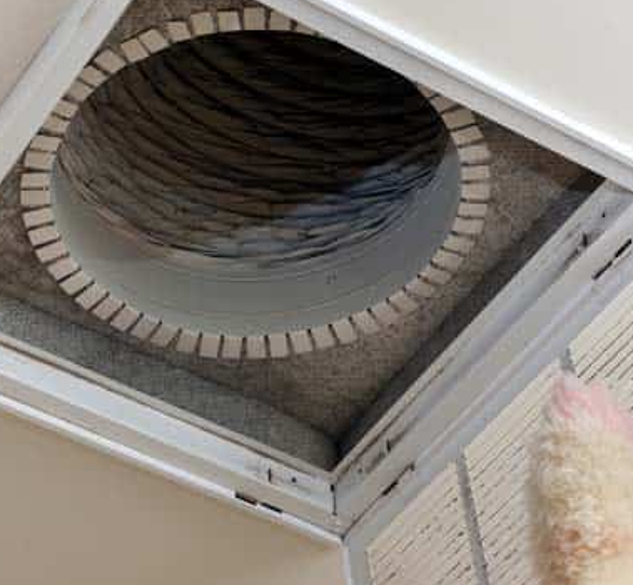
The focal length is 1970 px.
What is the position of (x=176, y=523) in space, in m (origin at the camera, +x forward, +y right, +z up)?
(1.80, -0.13, -0.21)

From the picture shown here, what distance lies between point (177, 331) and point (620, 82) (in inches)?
17.9

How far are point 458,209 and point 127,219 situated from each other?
0.95ft

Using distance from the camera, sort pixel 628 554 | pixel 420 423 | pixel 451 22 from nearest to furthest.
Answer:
1. pixel 628 554
2. pixel 451 22
3. pixel 420 423

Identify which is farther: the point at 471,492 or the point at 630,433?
the point at 471,492

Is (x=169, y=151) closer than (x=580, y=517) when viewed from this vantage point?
No

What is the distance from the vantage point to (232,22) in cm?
147

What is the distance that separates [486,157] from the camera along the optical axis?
5.14ft

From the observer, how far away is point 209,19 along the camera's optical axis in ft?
4.82

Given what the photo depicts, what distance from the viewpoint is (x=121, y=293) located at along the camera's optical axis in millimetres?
1697

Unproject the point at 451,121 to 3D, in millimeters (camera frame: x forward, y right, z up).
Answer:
(1545, 106, 133)

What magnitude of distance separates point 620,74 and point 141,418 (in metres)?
0.53

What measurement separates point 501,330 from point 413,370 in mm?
122

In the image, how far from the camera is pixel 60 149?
1.61 meters

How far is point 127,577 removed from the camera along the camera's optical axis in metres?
1.87

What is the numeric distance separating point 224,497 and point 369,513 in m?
0.13

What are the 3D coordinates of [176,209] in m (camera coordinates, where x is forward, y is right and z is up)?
(1.70, -0.12, 0.07)

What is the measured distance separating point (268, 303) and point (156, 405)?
0.44ft

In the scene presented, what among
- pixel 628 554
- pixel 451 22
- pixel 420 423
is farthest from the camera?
pixel 420 423

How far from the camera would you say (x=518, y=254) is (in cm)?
164

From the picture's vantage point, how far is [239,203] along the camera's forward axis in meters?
1.71

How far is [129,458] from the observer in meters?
1.73
